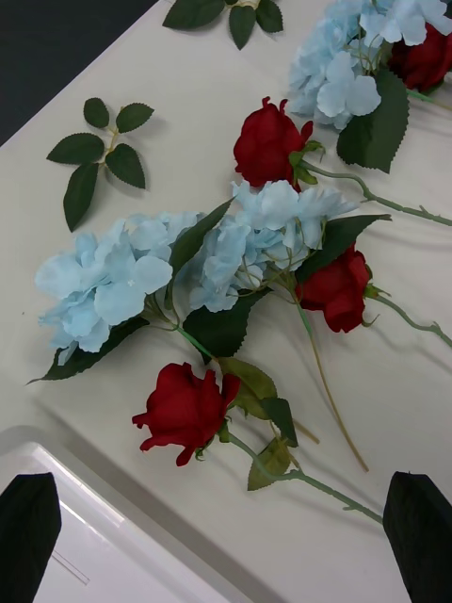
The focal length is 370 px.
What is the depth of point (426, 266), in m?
0.402
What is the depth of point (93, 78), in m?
0.414
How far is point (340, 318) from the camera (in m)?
0.345
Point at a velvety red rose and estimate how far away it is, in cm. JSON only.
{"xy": [184, 414], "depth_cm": 28.7}
